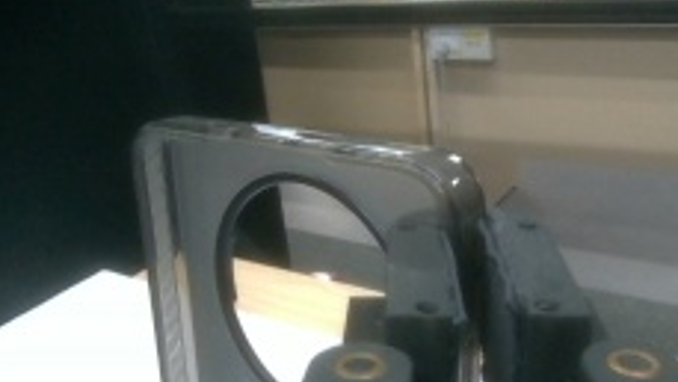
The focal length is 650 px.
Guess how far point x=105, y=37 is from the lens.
1.5m
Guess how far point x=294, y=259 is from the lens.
2.1m
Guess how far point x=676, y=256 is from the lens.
1.7m
